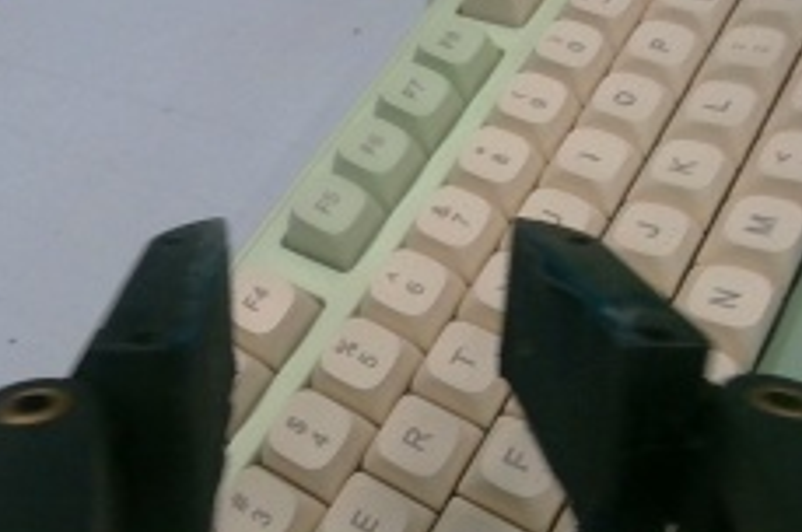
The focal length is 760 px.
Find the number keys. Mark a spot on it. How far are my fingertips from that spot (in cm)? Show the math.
Where the fingertips would meet: pixel (363, 300), depth ≈ 10.8 cm
Number keys: pixel (358, 362), depth ≈ 15.4 cm
Ahead = object depth − fingertip depth = 15.4 − 10.8 = 4.6 cm
Right of the fingertips ≈ 0.1 cm
Down from the fingertips ≈ 1.0 cm
Distance = √(ahead² + right² + down²) = √(4.6² + 0.1² + 1.0²) = 4.7 cm
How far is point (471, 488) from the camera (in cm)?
14.0
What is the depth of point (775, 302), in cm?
14.4
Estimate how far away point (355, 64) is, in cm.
25.7
